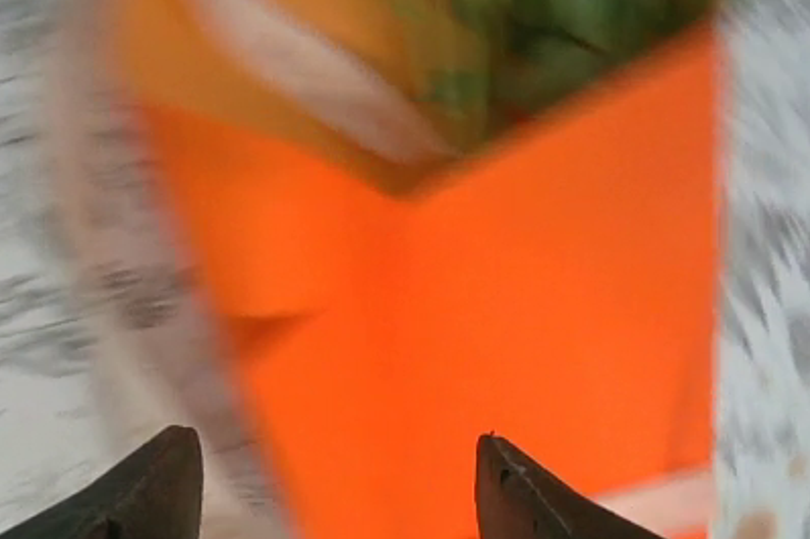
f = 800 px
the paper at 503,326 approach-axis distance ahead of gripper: 115 mm
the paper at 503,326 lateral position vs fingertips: 61 mm to the right
